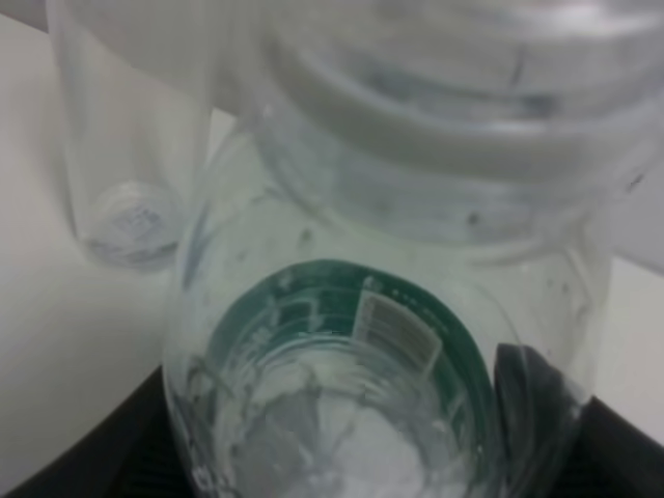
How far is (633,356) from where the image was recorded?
1.002 ft

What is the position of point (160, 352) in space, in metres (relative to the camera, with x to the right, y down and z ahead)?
(-0.067, 0.039, 0.249)

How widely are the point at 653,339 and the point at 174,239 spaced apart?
9.46 inches

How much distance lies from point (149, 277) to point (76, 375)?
2.18 inches

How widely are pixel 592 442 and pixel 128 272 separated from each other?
227mm

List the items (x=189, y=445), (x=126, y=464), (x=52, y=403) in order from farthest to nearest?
(x=52, y=403) > (x=189, y=445) > (x=126, y=464)

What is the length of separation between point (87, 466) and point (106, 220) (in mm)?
206

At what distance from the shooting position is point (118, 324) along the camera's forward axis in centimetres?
25.4

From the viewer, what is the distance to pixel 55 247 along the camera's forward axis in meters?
0.28

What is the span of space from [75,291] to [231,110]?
0.16m

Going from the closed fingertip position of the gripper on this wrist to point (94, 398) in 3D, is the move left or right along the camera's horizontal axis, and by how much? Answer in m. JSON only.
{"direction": "left", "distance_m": 0.090}

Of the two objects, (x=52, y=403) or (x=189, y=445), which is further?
(x=52, y=403)

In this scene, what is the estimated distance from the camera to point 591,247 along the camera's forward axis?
0.36 meters

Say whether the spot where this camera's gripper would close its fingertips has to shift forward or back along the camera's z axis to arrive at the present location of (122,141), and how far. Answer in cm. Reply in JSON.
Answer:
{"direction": "forward", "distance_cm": 12.7}

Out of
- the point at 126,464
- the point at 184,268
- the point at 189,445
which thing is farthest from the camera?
the point at 184,268

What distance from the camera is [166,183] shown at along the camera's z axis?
0.885ft

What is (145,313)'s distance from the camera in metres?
0.26

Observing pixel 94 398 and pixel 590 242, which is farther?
pixel 590 242

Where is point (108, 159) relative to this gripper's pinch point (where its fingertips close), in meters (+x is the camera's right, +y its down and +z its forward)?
(-0.094, -0.068, 0.133)

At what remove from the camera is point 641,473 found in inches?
3.01

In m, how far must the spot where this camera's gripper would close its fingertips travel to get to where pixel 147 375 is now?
0.14

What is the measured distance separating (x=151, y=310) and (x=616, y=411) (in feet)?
0.68

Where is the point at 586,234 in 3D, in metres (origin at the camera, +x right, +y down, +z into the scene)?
(0.147, -0.010, 0.361)

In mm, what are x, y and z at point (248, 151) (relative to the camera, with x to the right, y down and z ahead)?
(-46, -57, 351)

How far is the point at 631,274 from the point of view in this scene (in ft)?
1.15

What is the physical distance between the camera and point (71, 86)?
0.23 metres

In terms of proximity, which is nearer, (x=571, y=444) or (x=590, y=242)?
(x=571, y=444)
